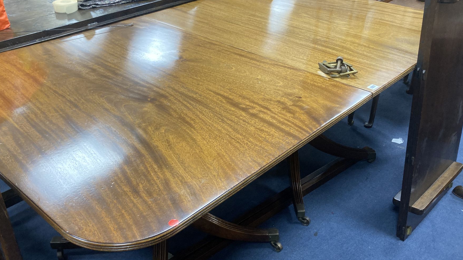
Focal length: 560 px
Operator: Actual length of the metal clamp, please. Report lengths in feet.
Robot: Best guess, 0.4 ft.
